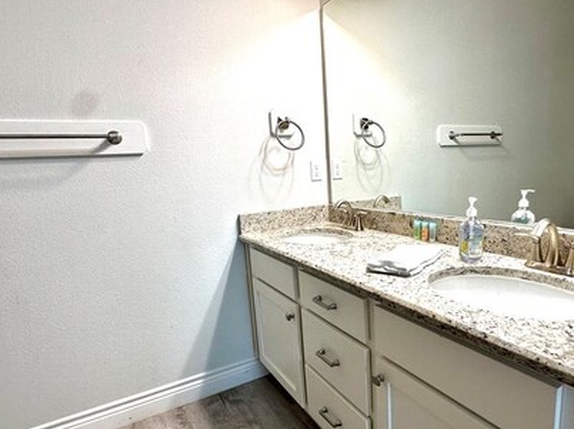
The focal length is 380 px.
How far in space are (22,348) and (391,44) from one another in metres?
1.89

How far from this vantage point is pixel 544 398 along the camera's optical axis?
547mm

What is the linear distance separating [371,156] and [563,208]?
2.91ft

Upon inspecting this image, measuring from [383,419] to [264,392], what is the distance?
94cm

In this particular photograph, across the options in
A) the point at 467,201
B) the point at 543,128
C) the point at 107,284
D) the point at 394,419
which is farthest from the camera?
the point at 107,284

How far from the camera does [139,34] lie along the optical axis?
151 cm

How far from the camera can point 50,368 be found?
1.50 metres

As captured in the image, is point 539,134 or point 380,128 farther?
point 380,128

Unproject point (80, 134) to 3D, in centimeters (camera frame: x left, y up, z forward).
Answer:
(72, 28, 143)

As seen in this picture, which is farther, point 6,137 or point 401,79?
point 401,79

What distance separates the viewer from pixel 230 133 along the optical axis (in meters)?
1.69

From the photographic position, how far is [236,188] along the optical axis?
1.73 m

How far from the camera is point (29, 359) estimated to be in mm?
1472

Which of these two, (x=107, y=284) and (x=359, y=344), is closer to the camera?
(x=359, y=344)

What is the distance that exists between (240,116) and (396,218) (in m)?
0.81

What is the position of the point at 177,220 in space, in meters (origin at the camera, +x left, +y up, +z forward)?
(0.45, -0.03, 1.64)

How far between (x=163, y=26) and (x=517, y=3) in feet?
4.11

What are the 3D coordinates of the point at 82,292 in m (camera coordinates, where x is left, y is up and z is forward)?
(0.78, -0.31, 1.52)

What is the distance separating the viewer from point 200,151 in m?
1.64

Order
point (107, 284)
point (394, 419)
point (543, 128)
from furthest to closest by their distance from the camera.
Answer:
point (107, 284), point (543, 128), point (394, 419)

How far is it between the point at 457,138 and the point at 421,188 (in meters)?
0.25

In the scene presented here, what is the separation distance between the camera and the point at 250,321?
1.83m

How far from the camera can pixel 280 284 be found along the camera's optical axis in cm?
146
